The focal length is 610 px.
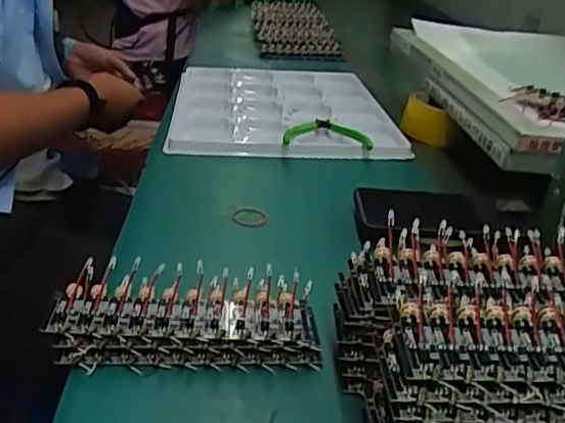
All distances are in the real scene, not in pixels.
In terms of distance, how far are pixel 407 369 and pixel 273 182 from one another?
1.339 feet

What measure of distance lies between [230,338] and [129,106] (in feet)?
2.20

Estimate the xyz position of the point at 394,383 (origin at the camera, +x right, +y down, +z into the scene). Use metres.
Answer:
(0.055, 0.084, 0.299)

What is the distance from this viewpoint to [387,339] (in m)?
0.32

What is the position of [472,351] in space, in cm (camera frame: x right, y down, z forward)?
(9.6, 7.1, 31.1)

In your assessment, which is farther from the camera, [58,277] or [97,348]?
[58,277]

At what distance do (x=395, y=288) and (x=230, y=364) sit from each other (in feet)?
0.37

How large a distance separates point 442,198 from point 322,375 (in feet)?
0.89

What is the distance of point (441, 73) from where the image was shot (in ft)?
2.72

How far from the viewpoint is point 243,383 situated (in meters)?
0.37

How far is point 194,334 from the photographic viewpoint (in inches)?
14.82

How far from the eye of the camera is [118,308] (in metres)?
0.39

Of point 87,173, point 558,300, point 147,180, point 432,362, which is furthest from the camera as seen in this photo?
point 87,173

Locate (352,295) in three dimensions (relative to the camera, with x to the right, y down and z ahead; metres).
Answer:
(0.042, 0.050, 0.364)

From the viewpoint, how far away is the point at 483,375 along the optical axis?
0.30 m

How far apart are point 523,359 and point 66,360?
0.26 meters

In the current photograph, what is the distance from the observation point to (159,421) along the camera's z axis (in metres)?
0.34

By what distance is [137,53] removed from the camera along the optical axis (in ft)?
5.84

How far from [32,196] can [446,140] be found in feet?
1.81

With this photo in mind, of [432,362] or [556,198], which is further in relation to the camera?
[556,198]

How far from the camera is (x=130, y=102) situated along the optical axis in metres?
0.97

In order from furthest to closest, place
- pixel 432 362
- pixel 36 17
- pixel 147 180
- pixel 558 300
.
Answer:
pixel 36 17 > pixel 147 180 > pixel 558 300 > pixel 432 362

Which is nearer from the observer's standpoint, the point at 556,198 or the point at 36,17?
the point at 556,198
